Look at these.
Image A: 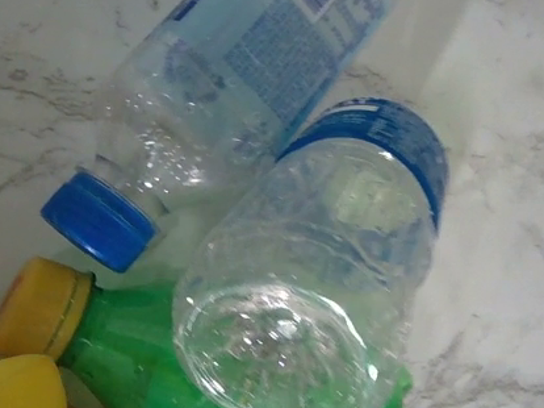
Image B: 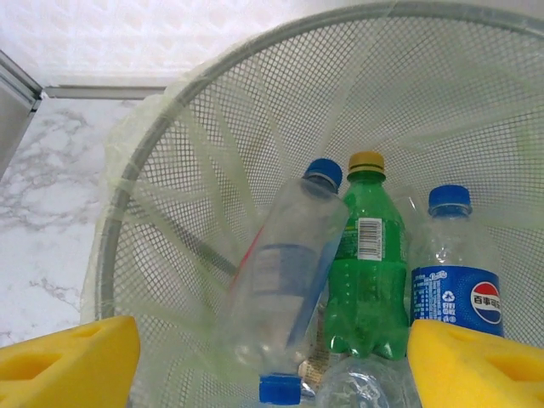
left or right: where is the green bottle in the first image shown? left
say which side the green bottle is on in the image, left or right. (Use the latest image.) right
